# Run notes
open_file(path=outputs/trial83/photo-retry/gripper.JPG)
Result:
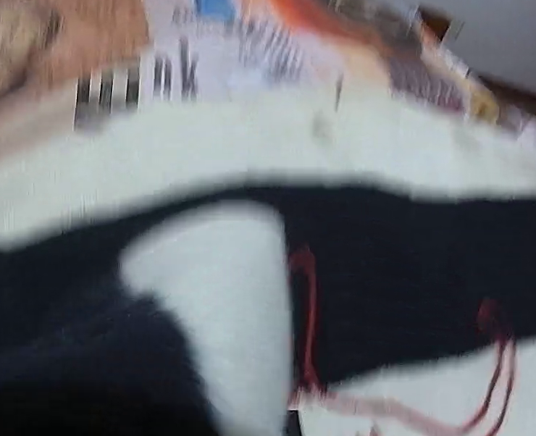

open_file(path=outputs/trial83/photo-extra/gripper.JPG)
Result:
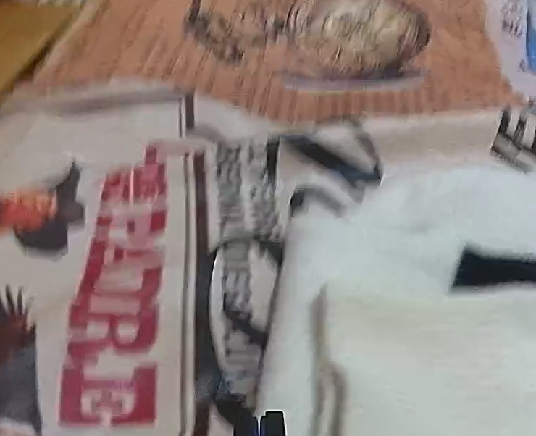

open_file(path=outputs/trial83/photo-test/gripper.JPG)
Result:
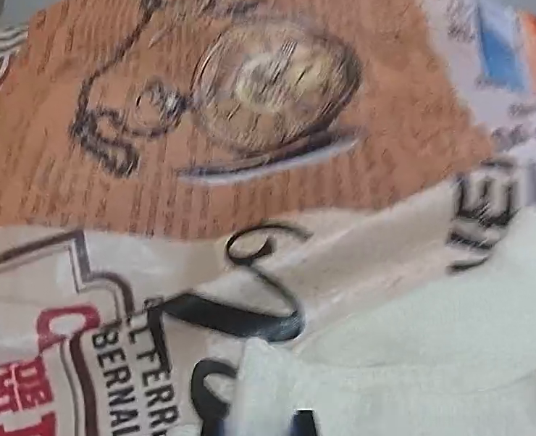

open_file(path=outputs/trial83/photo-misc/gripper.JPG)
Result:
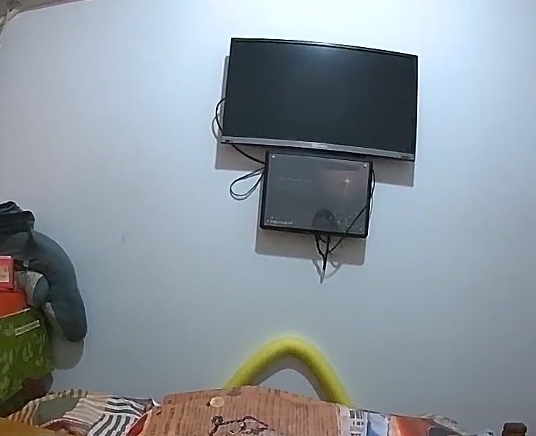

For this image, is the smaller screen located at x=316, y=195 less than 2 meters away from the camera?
yep
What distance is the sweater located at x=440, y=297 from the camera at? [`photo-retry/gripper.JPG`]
approx. 0.19 meters
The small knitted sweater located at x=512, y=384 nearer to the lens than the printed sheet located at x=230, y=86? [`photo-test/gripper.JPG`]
yep
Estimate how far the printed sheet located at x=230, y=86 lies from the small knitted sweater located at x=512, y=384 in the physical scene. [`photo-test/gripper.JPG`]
approx. 0.29 meters
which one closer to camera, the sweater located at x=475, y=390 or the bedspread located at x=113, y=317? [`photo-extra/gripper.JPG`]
the sweater
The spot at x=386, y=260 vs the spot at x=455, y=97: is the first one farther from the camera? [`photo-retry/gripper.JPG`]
nope
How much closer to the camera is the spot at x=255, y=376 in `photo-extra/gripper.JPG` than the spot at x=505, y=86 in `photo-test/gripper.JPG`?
0.19 meters
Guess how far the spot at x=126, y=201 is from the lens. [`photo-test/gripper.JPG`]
approx. 0.28 meters
